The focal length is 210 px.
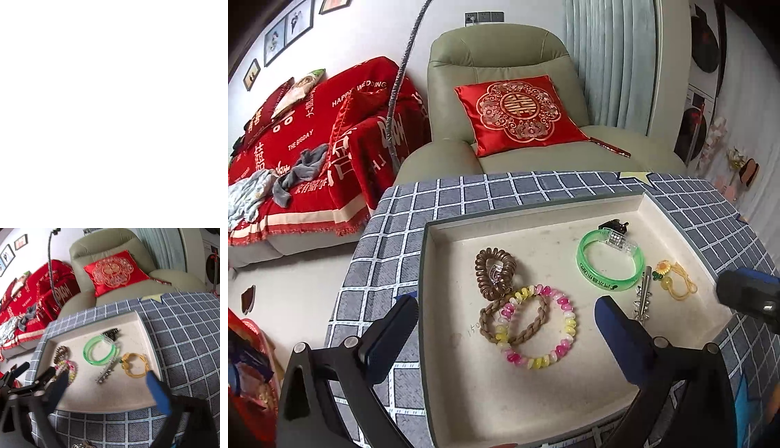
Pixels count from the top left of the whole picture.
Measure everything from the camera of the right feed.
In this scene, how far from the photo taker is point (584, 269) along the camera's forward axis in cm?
19.3

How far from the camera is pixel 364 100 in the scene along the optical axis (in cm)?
60.5

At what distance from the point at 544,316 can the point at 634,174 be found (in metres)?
0.349

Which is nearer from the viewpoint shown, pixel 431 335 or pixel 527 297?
pixel 431 335

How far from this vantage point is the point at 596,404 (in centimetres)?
11.3

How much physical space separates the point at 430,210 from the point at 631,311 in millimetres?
279

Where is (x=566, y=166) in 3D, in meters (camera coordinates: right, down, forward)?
(0.168, -0.194, 0.560)

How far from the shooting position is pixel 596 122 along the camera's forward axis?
99.0 centimetres

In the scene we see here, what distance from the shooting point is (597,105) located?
93.1cm

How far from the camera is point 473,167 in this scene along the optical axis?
561mm

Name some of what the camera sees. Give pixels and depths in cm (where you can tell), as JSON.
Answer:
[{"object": "sunflower charm", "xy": [663, 267], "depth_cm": 18.3}, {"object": "brown spiral hair tie", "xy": [495, 272]}, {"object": "red cushion", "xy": [521, 114], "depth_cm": 66.7}, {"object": "green armchair", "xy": [504, 52]}, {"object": "green bangle", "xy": [609, 266]}, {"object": "cream tray", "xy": [469, 397], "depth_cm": 12.5}]

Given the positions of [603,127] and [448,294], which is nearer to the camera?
[448,294]

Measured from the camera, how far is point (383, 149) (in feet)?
2.046

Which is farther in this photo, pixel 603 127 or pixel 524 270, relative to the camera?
pixel 603 127

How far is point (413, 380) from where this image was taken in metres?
0.135

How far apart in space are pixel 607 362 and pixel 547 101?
0.846 meters

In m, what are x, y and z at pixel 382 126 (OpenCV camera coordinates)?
(-0.489, -0.429, 0.652)

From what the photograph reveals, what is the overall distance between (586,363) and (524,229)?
0.523ft
